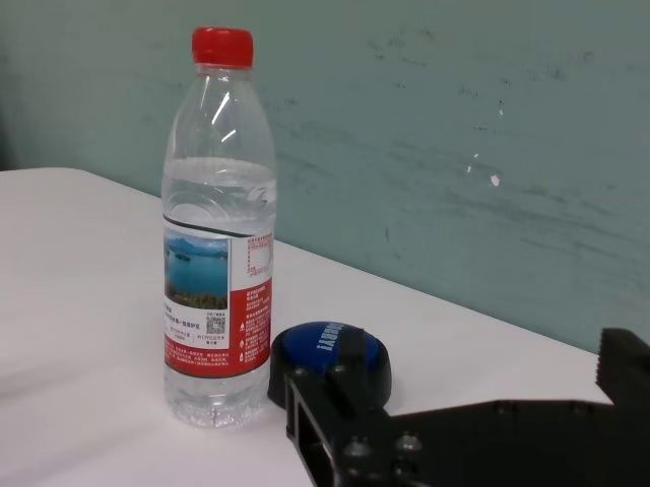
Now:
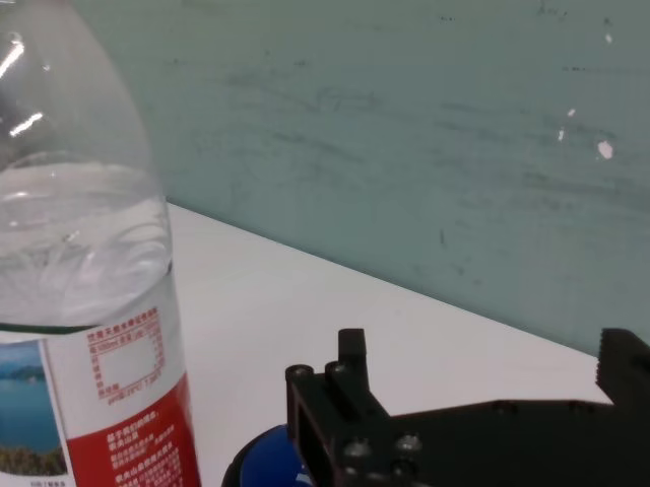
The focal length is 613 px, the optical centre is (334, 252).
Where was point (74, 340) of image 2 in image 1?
[242, 241]
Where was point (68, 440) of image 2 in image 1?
[231, 291]
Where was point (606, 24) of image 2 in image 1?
[500, 103]
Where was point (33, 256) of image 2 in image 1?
[233, 199]
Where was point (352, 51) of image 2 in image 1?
[332, 98]
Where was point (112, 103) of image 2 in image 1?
[265, 131]
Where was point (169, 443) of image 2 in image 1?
[266, 306]
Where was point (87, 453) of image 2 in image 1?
[237, 299]
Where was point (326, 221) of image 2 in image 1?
[299, 218]
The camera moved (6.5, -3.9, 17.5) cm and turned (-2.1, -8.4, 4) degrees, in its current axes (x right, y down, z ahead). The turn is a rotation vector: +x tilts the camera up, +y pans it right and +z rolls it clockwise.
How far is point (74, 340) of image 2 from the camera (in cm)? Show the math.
In image 1: (242, 241)
Lens distortion: small
With the camera's turn undone = (242, 241) rotated by (2.1, 8.4, -4) degrees = (331, 222)
Parallax in x = 331 - 74 = 257 px
Pixels from centre = 331 - 334 = -3 px
Depth = (focal length * move right - pixels from centre * move ahead) / parallax = (613 * 6.5 - (-3) * 17.5) / 257 = (3984.5 - (-52.5)) / 257 = 4037 / 257 = 15.7 cm
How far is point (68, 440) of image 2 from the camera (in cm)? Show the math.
In image 1: (231, 291)
Lens distortion: small
With the camera's turn undone = (231, 291) rotated by (2.1, 8.4, -4) degrees = (324, 272)
Parallax in x = 324 - 68 = 256 px
Pixels from centre = 324 - 334 = -10 px
Depth = (focal length * move right - pixels from centre * move ahead) / parallax = (613 * 6.5 - (-10) * 17.5) / 256 = (3984.5 - (-175)) / 256 = 4159.5 / 256 = 16.2 cm
